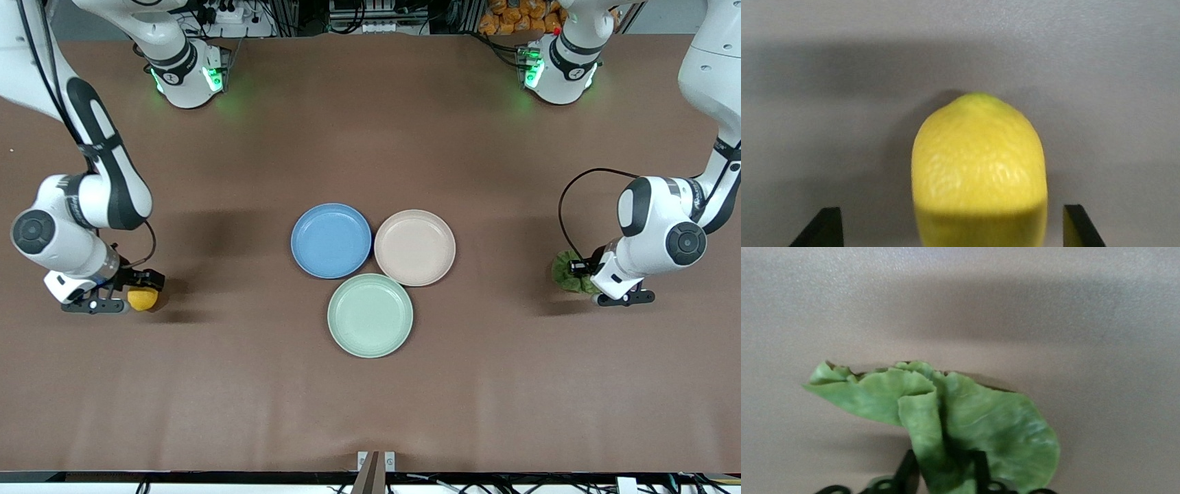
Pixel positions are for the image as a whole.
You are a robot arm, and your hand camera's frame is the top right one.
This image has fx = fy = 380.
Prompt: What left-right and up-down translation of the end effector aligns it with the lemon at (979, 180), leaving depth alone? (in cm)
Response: 1.1 to the right; 2.4 up

